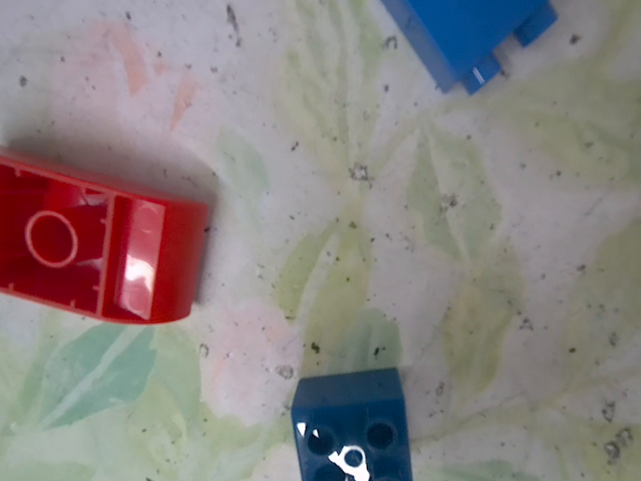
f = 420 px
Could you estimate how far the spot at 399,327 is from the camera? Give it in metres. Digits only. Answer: 0.128
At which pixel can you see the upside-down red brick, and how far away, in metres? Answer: 81,234, 0.120 meters
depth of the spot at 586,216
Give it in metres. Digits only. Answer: 0.119
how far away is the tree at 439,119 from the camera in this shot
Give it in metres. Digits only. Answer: No tree visible.
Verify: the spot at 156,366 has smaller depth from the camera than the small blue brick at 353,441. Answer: No.
